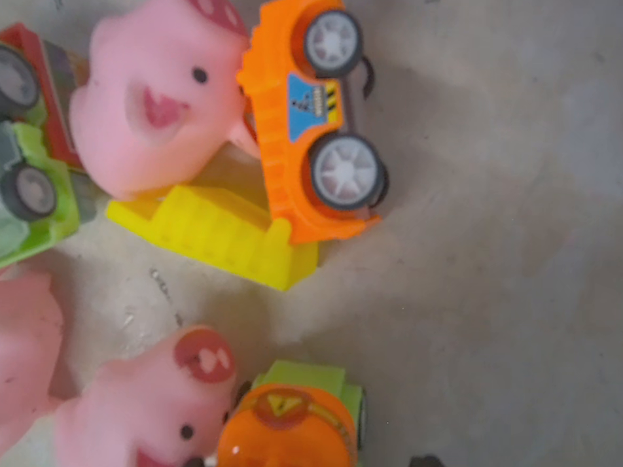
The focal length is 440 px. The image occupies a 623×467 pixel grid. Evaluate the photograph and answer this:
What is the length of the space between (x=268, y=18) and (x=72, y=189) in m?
0.057

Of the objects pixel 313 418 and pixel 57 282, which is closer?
pixel 313 418

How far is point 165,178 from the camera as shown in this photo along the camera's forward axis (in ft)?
0.297

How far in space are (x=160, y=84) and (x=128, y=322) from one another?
69mm

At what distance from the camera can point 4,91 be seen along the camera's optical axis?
3.41 inches

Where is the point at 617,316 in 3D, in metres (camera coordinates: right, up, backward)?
(0.066, -0.017, -0.096)

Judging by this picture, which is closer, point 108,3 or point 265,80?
point 265,80

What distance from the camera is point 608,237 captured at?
0.310ft

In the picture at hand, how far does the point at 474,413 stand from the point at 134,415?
2.98 inches

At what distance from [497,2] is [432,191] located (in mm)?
42

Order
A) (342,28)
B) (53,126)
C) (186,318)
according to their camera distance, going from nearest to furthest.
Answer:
1. (342,28)
2. (53,126)
3. (186,318)

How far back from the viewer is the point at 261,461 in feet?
0.251

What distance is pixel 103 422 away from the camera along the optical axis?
98mm

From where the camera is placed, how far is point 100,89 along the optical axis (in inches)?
3.39

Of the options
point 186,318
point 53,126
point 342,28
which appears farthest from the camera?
point 186,318

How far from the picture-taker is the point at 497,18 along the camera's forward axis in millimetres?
95

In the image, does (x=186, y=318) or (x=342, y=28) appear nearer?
(x=342, y=28)

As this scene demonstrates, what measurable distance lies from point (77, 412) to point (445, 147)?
0.102 m

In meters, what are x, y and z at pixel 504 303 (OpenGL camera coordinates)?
(0.044, -0.015, -0.101)

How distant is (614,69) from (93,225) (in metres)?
0.133

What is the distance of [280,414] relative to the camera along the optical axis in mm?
80

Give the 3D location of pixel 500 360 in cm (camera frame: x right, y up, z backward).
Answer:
(4.3, -2.7, -10.2)

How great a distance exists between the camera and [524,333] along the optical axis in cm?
10.0
